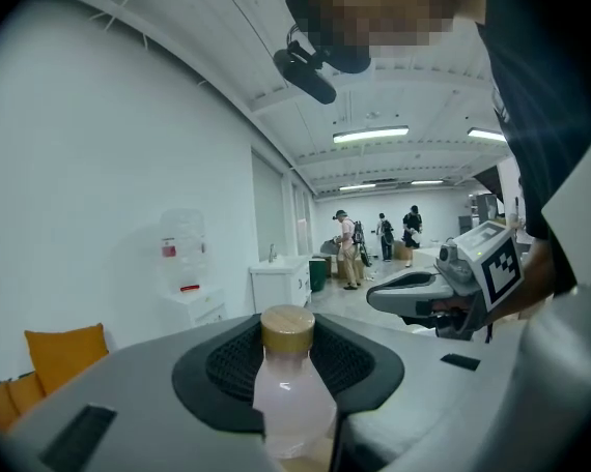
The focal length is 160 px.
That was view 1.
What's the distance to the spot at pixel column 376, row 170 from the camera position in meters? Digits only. 4.43
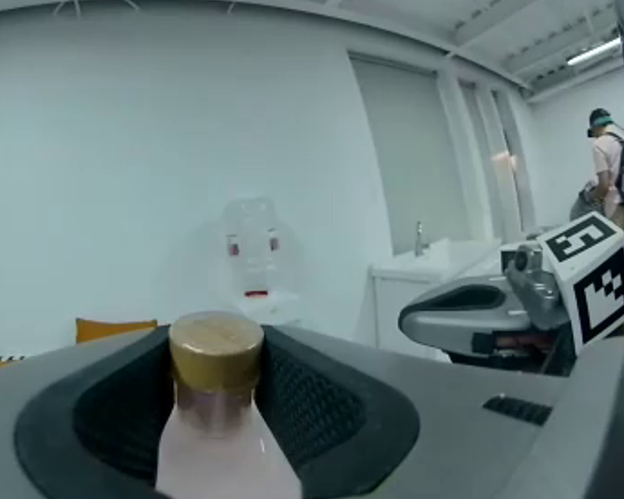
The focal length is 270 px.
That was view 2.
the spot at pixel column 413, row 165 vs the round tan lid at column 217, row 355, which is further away spot at pixel column 413, row 165
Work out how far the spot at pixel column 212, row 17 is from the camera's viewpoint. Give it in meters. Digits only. 1.43
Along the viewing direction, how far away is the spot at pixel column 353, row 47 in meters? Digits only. 2.16
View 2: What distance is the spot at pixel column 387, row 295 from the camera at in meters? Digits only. 2.04
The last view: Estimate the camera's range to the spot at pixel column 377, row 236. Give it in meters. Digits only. 2.17
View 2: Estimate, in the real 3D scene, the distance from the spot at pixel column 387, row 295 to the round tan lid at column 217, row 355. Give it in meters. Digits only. 2.06
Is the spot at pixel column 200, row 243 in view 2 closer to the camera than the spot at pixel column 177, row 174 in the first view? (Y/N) N.
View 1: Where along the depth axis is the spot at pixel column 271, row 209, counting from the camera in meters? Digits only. 2.90
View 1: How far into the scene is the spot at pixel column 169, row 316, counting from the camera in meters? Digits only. 0.72
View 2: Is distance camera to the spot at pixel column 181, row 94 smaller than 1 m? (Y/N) N.
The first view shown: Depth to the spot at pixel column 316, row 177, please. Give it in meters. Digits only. 4.97
